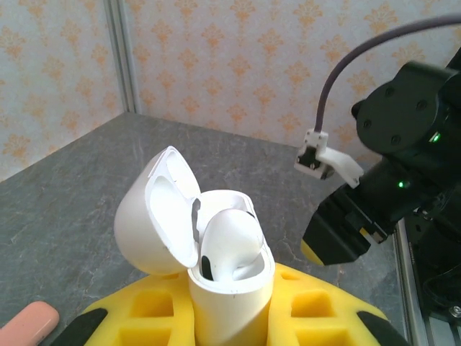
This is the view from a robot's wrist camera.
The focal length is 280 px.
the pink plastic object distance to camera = 31 centimeters
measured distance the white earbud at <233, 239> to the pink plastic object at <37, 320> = 36 centimeters
